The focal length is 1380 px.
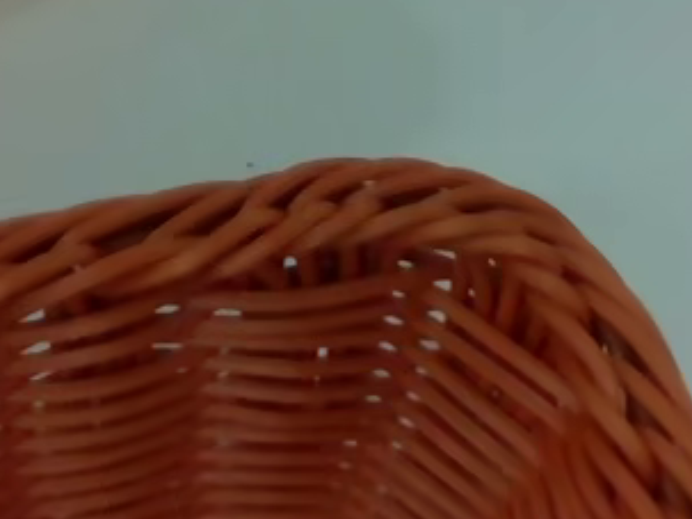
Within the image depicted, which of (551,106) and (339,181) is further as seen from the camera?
(551,106)

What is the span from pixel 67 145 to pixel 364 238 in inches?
4.85

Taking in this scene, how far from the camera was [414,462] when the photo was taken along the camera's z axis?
0.21m

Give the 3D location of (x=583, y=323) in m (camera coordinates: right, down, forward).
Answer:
(0.032, 0.009, 0.186)

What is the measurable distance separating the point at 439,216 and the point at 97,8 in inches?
5.80

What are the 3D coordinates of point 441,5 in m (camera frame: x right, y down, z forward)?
(0.022, -0.059, 0.322)

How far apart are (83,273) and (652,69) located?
0.18m

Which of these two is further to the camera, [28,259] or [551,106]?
[551,106]

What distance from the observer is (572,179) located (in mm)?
302

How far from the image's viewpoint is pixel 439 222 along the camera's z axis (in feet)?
0.61

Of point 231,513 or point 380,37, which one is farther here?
point 380,37

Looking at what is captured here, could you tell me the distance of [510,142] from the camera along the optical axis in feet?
1.00

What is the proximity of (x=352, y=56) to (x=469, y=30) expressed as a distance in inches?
1.14

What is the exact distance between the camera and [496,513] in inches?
8.05

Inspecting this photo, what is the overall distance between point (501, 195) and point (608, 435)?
0.119ft

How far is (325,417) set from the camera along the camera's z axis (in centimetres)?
20.7

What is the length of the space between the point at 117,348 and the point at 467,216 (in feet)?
0.17

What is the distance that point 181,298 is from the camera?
0.18m

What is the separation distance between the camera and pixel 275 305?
0.619 feet

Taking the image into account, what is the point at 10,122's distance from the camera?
0.29 metres

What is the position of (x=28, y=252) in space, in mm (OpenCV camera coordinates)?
(-40, -1, 178)
